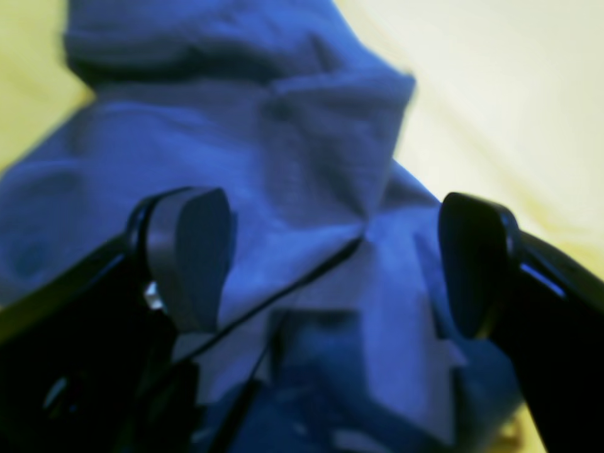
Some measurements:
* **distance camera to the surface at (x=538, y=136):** 18.8 cm
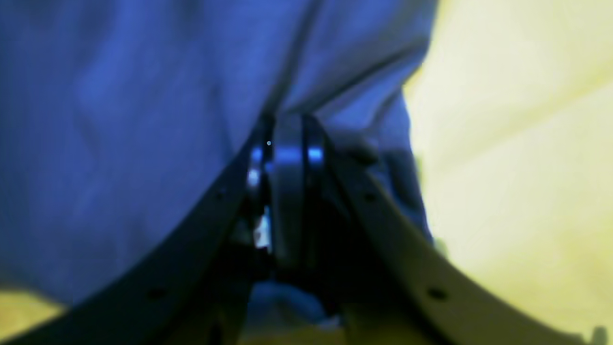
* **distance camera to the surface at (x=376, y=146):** 13.5 cm
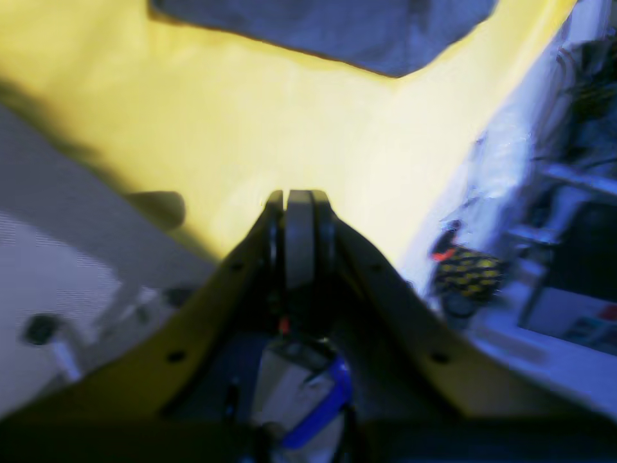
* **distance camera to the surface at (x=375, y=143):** 29.4 cm
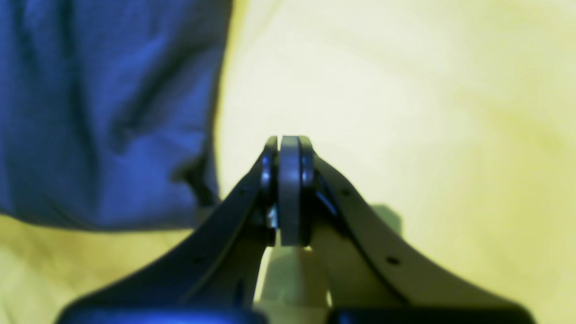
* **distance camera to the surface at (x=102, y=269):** 16.7 cm
